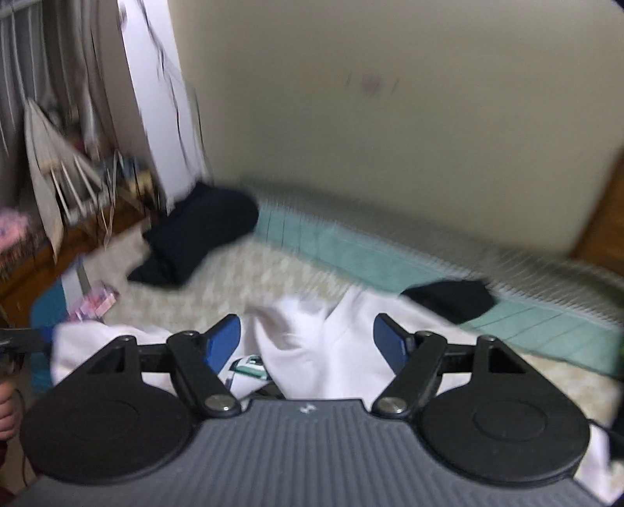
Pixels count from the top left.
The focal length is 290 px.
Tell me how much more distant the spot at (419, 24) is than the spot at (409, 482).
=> Close to 0.189 metres.
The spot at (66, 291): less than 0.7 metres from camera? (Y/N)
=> Y
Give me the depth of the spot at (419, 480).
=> It's 0.038 metres away.
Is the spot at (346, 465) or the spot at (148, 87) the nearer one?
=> The spot at (346, 465) is closest.
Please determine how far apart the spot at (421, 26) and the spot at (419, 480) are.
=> I get 0.370 metres.
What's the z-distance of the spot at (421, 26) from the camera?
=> 0.228 metres.
